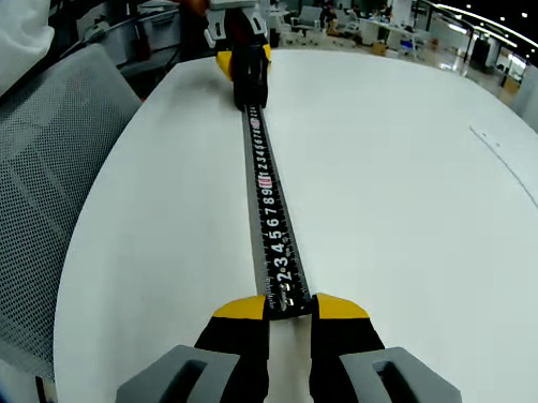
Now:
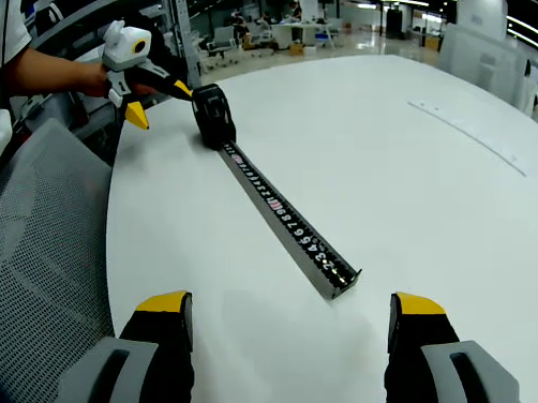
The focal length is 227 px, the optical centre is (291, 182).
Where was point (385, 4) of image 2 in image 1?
[475, 32]
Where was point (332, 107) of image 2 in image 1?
[384, 105]
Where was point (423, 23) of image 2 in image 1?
[508, 63]
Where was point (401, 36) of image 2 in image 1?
[483, 70]
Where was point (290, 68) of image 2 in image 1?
[362, 58]
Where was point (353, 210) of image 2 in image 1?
[351, 223]
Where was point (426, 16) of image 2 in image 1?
[511, 57]
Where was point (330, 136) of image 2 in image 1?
[367, 132]
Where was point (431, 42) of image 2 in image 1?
[510, 85]
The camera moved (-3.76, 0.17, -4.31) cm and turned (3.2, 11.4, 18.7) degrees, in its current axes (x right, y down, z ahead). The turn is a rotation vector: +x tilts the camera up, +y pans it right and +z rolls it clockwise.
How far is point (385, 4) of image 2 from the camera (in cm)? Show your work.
Match in image 1: (475, 32)
Lens distortion: too large to triangulate
Depth ≈ 420.3 cm
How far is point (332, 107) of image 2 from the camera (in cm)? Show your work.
Match in image 1: (384, 105)
Lens distortion: too large to triangulate
Depth ≈ 39.2 cm
